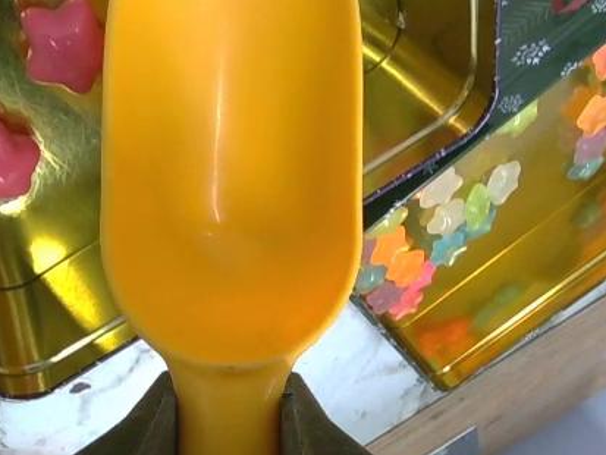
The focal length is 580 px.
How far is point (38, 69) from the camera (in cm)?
14.6
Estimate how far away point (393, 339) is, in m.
0.275
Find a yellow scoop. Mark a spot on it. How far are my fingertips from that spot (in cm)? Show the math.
Where the fingertips would meet: pixel (237, 383), depth: about 14.9 cm
Yellow scoop: pixel (234, 91), depth: about 13.7 cm
Ahead = object depth - fingertip depth = 13.7 - 14.9 = -1.2 cm
Right of the fingertips: about 0.0 cm
Down from the fingertips: about -7.1 cm
Total distance = sqrt(ahead^2 + right^2 + down^2) = sqrt((-1.2)^2 + 0.0^2 + (-7.1)^2) = 7.2 cm
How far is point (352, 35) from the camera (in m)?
0.130
